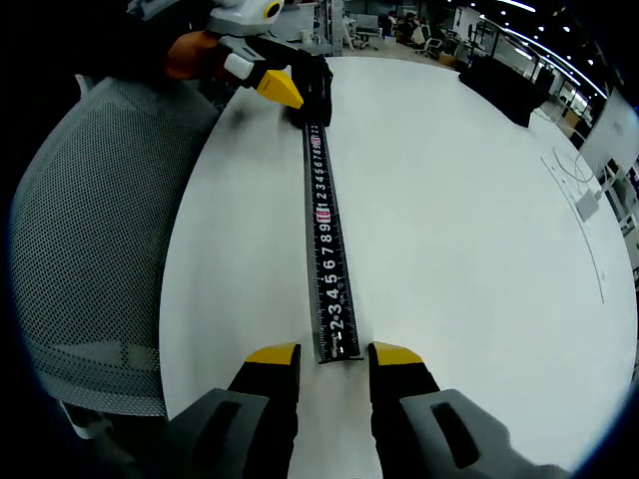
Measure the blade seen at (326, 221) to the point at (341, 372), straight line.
Looks like 107 mm.
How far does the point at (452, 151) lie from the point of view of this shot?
About 211 mm from the camera.
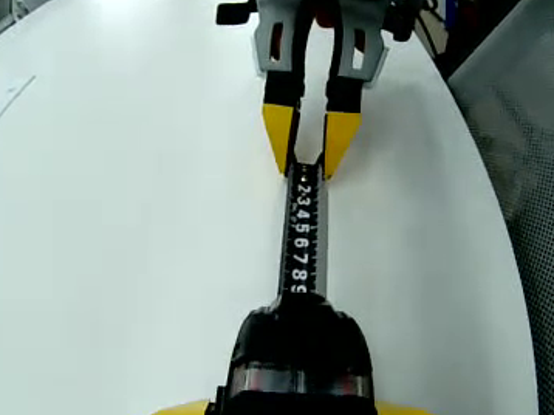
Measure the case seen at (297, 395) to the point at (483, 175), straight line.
Looks like 246 mm.
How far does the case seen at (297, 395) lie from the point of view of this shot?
About 73 mm from the camera.
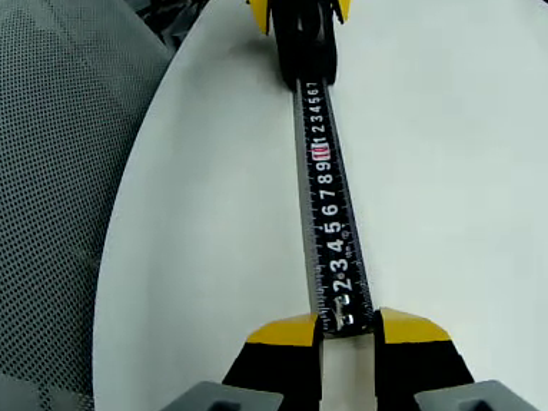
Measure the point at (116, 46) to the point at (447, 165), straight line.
Looks like 323 mm.
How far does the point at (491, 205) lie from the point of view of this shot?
About 140 mm from the camera.
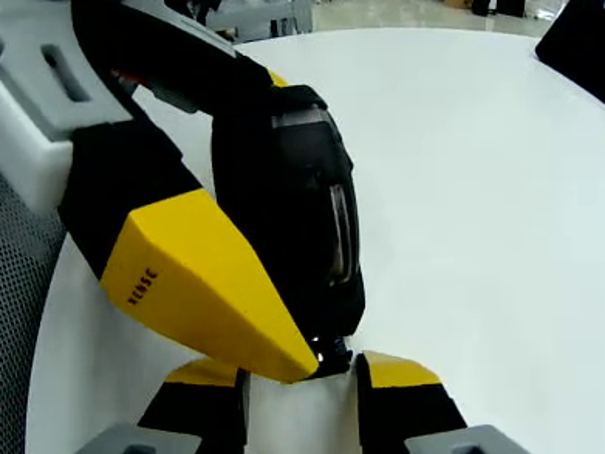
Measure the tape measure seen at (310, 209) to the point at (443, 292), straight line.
Looks like 90 mm.
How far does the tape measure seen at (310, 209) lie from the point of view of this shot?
About 97 mm from the camera.
